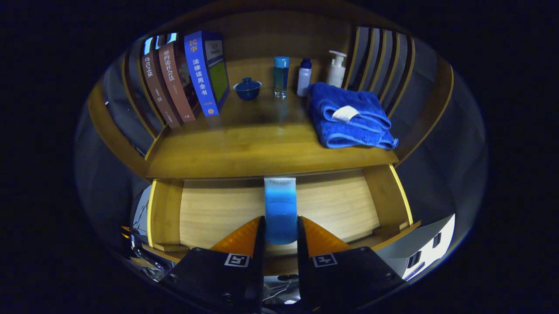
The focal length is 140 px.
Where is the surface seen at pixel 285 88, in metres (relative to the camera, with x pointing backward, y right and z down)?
(-0.337, 0.007, -0.229)

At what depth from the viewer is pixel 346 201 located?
0.301m

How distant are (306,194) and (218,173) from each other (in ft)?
0.638

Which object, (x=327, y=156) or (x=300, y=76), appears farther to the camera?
(x=300, y=76)

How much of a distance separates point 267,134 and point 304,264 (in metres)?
0.242

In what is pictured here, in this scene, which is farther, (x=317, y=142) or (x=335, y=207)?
(x=335, y=207)

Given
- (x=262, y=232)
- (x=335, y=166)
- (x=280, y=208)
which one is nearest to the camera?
(x=262, y=232)

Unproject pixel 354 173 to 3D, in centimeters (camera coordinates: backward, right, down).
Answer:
(-34.6, 19.3, 3.3)

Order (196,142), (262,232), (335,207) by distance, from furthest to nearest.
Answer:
(335,207) > (196,142) > (262,232)

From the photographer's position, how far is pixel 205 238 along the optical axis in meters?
0.234

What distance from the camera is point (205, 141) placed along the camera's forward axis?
25.0 centimetres

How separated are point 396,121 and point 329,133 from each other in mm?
201

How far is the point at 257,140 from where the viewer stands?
0.253 metres

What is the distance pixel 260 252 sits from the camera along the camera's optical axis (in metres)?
0.075

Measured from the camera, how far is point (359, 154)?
23.8cm

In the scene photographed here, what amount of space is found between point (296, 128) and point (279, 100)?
143 mm

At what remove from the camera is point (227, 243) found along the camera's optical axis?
0.265ft

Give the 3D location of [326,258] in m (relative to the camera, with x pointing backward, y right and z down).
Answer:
(-0.060, 0.024, 0.061)

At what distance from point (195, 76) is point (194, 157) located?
0.194 m

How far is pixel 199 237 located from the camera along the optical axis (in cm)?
23.2

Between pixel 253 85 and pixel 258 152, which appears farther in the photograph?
pixel 253 85

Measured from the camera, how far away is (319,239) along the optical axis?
3.59 inches

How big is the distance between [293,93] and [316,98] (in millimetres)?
184
